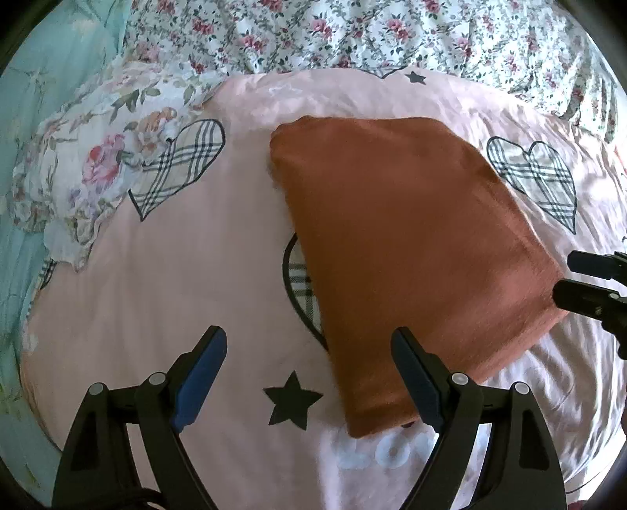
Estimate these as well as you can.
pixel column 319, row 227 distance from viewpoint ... 0.213m
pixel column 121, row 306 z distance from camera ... 0.238m
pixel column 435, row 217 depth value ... 0.197m
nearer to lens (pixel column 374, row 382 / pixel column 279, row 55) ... pixel column 374, row 382
